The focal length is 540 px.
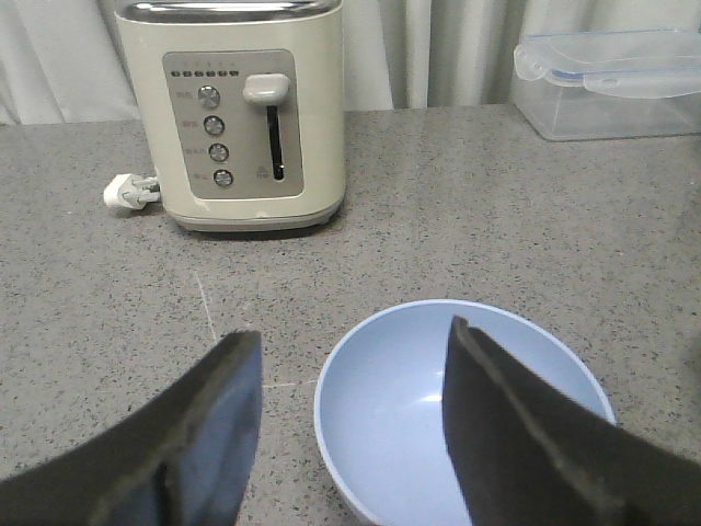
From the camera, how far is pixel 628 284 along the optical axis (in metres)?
0.389

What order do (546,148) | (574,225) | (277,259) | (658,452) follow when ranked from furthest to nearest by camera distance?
(546,148) → (574,225) → (277,259) → (658,452)

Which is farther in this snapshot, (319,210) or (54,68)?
(54,68)

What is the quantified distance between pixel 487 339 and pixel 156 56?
12.16 inches

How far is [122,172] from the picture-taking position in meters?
0.532

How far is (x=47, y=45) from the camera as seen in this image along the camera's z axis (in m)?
0.576

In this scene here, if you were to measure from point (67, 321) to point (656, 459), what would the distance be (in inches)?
14.94

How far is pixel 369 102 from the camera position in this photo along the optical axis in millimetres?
644

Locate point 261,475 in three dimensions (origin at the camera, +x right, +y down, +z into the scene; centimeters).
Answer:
(-4.6, 12.2, 27.8)

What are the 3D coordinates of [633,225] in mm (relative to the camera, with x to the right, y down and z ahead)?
(233, -11, 447)

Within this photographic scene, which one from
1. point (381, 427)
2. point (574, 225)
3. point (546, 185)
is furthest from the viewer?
point (546, 185)

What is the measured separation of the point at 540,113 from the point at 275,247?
12.96 inches

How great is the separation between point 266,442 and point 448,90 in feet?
1.644

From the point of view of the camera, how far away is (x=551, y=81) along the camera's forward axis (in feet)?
1.755

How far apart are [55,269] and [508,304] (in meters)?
0.339

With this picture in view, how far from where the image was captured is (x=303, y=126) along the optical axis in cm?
37.5

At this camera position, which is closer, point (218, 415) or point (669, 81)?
point (218, 415)

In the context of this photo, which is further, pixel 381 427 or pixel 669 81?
pixel 669 81

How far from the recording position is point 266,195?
0.404m

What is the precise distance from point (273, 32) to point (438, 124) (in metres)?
0.312

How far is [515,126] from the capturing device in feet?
1.968

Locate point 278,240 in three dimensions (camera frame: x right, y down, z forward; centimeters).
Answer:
(-5.9, 0.2, 43.8)

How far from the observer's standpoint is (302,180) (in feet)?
1.318
